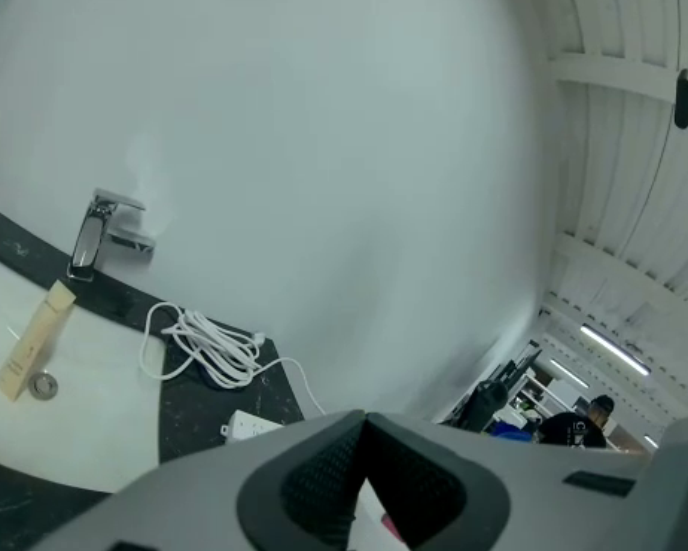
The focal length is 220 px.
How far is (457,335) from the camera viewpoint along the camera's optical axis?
1.909 m

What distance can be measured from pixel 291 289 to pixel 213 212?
1.296 ft

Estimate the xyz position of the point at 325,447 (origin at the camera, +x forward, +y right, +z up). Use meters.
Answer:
(0.067, -0.008, -0.062)

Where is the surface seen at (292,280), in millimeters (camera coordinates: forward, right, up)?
(868, -199, -19)

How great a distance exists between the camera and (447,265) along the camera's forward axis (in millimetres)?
1344

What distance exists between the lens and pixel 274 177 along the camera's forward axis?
68.5 centimetres

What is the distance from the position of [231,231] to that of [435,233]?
3.209ft

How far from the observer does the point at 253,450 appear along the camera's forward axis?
0.205 ft

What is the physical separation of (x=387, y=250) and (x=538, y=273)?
10.204 ft

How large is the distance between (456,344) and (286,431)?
2.317 metres

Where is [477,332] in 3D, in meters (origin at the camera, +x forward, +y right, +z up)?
(2.176, 1.476, -0.619)

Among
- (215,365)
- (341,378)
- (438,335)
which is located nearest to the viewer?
(215,365)

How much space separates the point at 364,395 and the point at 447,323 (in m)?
0.884

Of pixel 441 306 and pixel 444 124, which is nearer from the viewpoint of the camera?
pixel 444 124

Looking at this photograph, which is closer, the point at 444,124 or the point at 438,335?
the point at 444,124

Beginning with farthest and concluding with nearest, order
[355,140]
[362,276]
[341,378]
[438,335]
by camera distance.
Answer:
[438,335] → [341,378] → [362,276] → [355,140]

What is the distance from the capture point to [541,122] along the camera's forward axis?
1.242 meters

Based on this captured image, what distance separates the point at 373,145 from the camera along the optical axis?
78.5cm

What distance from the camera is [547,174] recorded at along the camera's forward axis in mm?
1613

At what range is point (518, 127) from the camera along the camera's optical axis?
3.742 ft

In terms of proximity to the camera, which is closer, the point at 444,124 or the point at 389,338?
the point at 444,124

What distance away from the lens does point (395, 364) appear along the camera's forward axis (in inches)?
60.28

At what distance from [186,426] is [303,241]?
658 millimetres
